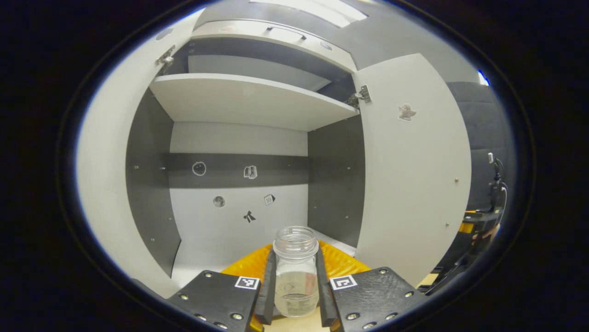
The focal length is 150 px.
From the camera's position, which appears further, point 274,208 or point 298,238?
point 274,208

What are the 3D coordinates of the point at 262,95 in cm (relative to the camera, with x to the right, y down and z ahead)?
(-6.8, -17.9, 27.7)

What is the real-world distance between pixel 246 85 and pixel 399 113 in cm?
32.9

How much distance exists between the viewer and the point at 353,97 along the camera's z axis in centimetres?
34.3

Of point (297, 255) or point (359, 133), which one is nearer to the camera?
point (297, 255)

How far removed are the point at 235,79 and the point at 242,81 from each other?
0.048ft

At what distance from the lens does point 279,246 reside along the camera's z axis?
113 millimetres

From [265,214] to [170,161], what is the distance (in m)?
0.381

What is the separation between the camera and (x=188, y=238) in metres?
0.346

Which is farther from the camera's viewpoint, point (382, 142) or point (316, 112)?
point (316, 112)

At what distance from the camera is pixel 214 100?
0.269 metres

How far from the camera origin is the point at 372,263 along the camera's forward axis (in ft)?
0.924

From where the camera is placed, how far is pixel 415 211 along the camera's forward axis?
0.709 ft

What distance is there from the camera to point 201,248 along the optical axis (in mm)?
363

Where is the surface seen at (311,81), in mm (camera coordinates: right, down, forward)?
(66, -359, 448)

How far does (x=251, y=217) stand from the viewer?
0.461 meters

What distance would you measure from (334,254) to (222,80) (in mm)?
325
